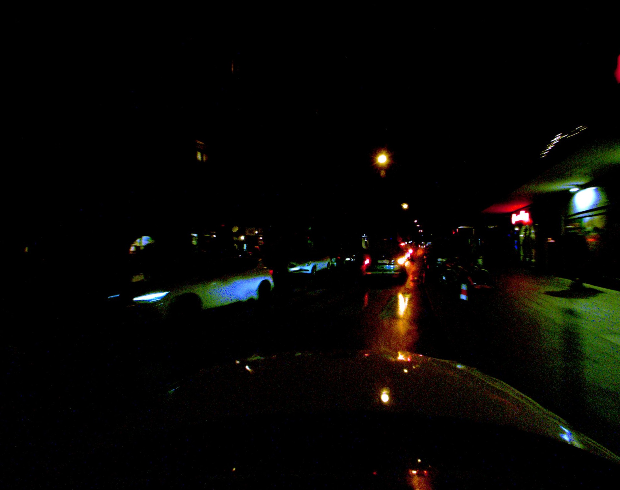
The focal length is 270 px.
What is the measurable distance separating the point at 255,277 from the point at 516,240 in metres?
16.6

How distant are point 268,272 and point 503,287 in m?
7.69

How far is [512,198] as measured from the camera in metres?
12.4

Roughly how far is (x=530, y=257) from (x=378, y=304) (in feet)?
45.1

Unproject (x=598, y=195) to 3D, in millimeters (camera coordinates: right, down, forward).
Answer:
(9169, -1569, 7954)

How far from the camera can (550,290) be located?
7410 millimetres

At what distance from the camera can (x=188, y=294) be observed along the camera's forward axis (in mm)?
6120

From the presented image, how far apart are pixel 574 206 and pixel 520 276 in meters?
3.19

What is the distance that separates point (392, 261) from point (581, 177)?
698 cm

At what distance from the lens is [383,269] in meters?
12.0

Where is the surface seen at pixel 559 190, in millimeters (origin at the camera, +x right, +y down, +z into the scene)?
(10045, -2144, 10169)

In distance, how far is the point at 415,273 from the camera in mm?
13727

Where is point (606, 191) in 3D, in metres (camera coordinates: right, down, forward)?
(8.96, -1.60, 7.54)

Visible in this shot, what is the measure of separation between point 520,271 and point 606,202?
5225 millimetres

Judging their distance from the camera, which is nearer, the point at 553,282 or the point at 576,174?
the point at 576,174

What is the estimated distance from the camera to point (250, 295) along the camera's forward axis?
7990 millimetres

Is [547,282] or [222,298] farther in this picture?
[547,282]

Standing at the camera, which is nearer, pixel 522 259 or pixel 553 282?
pixel 553 282

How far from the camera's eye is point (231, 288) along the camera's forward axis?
23.5ft

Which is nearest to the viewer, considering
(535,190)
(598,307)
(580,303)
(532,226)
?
(598,307)

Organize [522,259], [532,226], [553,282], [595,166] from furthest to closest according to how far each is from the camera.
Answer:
[522,259]
[532,226]
[553,282]
[595,166]

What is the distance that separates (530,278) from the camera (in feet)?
32.6

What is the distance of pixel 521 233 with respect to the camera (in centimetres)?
1582
